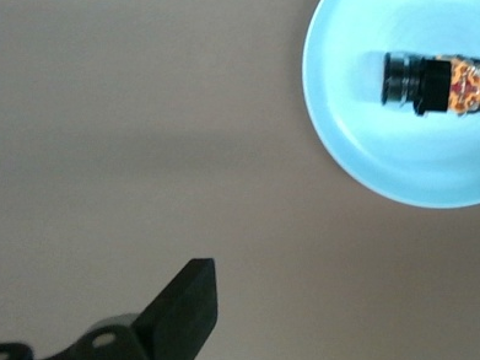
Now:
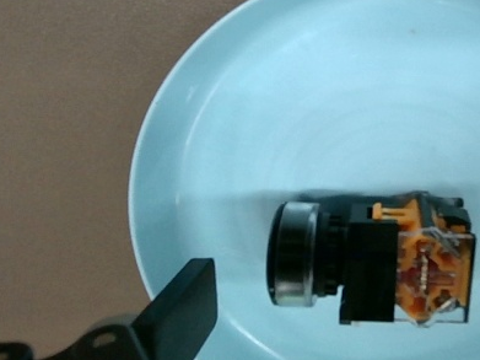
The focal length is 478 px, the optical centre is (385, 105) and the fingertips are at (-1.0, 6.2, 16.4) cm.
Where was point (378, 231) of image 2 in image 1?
[441, 63]
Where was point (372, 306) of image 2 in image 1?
[437, 102]
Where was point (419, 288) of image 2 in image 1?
[460, 95]
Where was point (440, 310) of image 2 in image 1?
[470, 107]
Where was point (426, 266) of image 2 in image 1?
[464, 83]
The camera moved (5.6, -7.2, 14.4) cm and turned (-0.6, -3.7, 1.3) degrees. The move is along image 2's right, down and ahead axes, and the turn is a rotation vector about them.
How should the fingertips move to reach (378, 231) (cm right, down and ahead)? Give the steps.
Match in image 1: (441, 63)
Lens distortion: small
With the camera's turn undone = (441, 63) rotated by (0.6, 3.7, -1.3) degrees = (472, 56)
Disparity in y = 56 - 231 = -175 px
Pixels from centre = 56 - 105 = -49 px
Depth = (focal length × move down - pixels from centre × move ahead) / disparity = (478 × (-7.2) - (-49) × 14.4) / (-175) = (-3441.6 - (-705.6)) / (-175) = -2736 / (-175) = 15.6 cm
Right of the camera = (x - centre x) × depth / focal length = (378 - 385) × 15.6 / 478 = -0.2 cm
Down from the camera = (y - centre y) × depth / focal length = (231 - 105) × 15.6 / 478 = 4.1 cm
Offset = (right, down, depth) - fingertips = (-0.2, 4.1, 15.6) - (-1.0, 6.2, 16.4) = (0.8, -2.1, -0.8) cm
If I closed now, would that point be between the fingertips? no
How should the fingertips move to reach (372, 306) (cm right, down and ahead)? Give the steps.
Match in image 1: (437, 102)
Lens distortion: small
With the camera's turn undone = (437, 102) rotated by (0.6, 3.7, -1.3) degrees = (468, 95)
Disparity in y = 95 - 306 = -211 px
Pixels from centre = 95 - 105 = -10 px
Depth = (focal length × move down - pixels from centre × move ahead) / disparity = (478 × (-7.2) - (-10) × 14.4) / (-211) = (-3441.6 - (-144)) / (-211) = -3297.6 / (-211) = 15.6 cm
Right of the camera = (x - centre x) × depth / focal length = (372 - 385) × 15.6 / 478 = -0.4 cm
Down from the camera = (y - centre y) × depth / focal length = (306 - 105) × 15.6 / 478 = 6.6 cm
Offset = (right, down, depth) - fingertips = (-0.4, 6.6, 15.6) - (-1.0, 6.2, 16.4) = (0.6, 0.4, -0.8) cm
If I closed now, would that point be between the fingertips? yes
